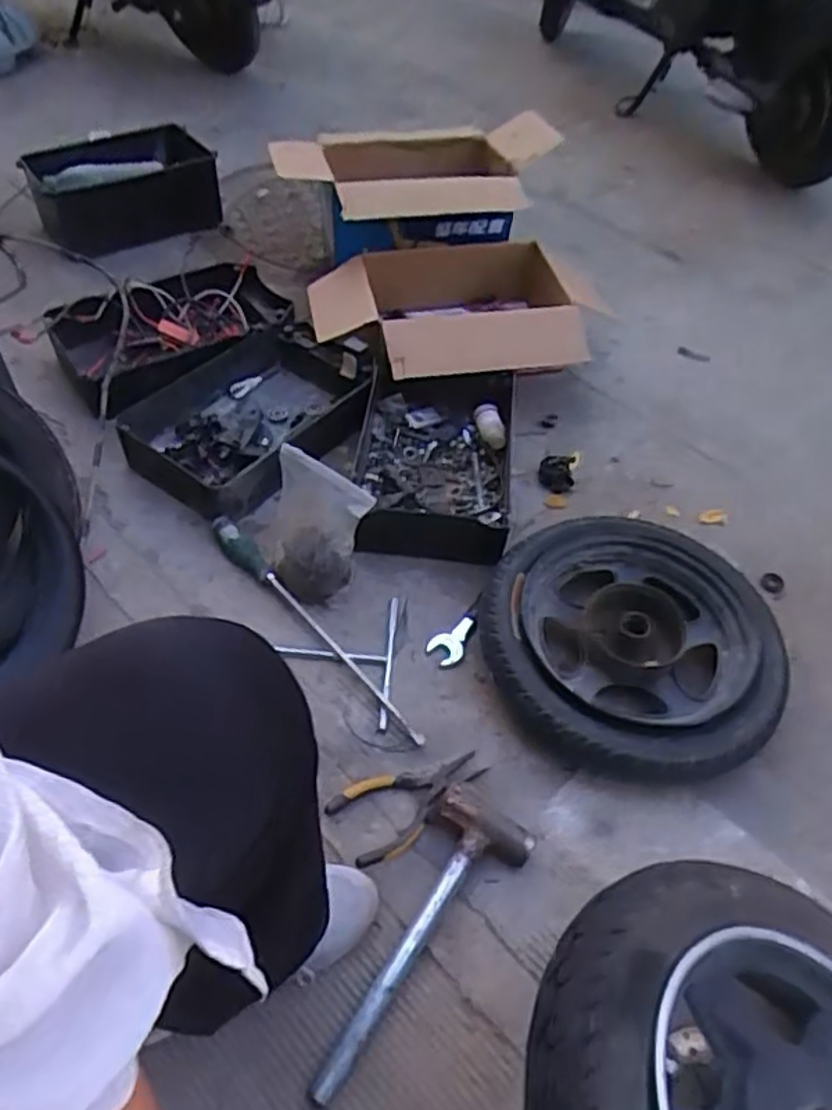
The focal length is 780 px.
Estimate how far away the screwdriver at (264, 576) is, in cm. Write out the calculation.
Edge pixels: (212, 527), (423, 738)
True size across the line of sight ≈ 35.8 cm
Apparent size = √((423 - 212)² + (738 - 527)²) = 298 px
Depth = focal length · true size / apparent size = 780 · 35.8 / 298 = 93.7 cm
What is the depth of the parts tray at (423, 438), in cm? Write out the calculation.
Edge pixels: (379, 339), (379, 554)
True size across the line of sight ≈ 30.1 cm
Apparent size = 554 - 339 = 215 px
Depth = focal length · true size / apparent size = 780 · 30.1 / 215 = 109.2 cm
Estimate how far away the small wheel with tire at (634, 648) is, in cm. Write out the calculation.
Edge pixels: (481, 648), (786, 648)
True size across the line of sight ≈ 35.4 cm
Apparent size = 786 - 481 = 305 px
Depth = focal length · true size / apparent size = 780 · 35.4 / 305 = 90.5 cm
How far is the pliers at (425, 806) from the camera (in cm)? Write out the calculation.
Edge pixels: (324, 812), (474, 756)
True size across the line of sight ≈ 16.6 cm
Apparent size = √((474 - 324)² + (812 - 756)²) = 160 px
Depth = focal length · true size / apparent size = 780 · 16.6 / 160 = 80.9 cm
